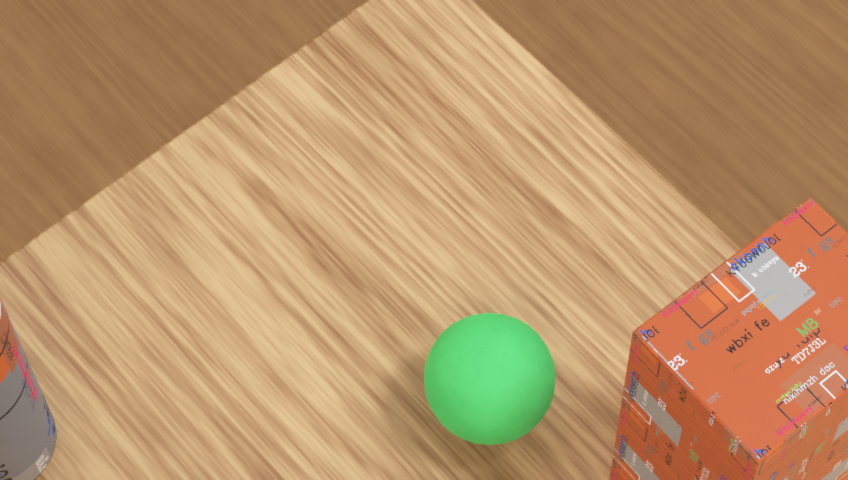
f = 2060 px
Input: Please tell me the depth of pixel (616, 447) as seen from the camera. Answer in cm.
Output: 83.1
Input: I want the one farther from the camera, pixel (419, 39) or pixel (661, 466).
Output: pixel (419, 39)
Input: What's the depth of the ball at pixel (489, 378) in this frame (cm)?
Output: 85.8
